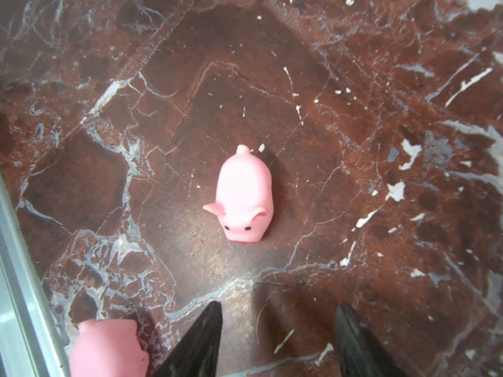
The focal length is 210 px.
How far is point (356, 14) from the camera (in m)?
0.145
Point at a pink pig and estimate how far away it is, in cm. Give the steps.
Location: (244, 196)
Endpoints: (217, 183), (274, 209)
Size in the image = sqrt((274 - 217)**2 + (209 - 183)**2) = 63 px
Physical size ~ 3.3 cm
Distance = focal length * physical size / size in the image = 210 * 3.3 / 63 = 11.0 cm
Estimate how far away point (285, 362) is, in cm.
11.3
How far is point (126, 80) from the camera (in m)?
0.174
